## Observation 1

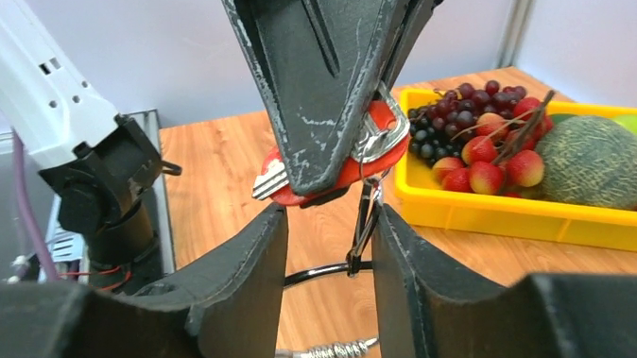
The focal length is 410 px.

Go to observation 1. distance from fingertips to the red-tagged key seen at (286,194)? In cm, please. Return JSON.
{"value_cm": 2.8}
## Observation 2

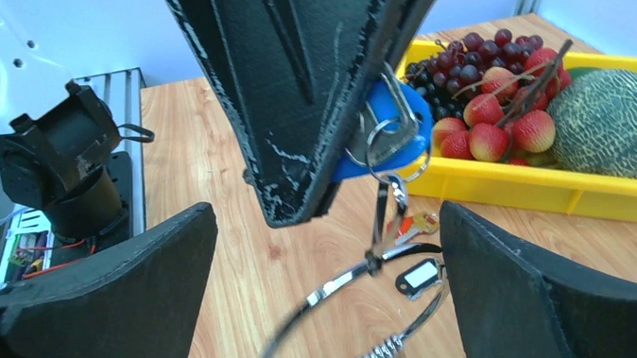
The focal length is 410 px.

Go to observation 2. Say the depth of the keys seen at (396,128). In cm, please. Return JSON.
{"value_cm": 9.7}
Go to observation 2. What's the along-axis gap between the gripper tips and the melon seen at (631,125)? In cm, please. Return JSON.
{"value_cm": 17.0}
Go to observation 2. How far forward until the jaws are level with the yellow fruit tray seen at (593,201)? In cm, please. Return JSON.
{"value_cm": 13.9}
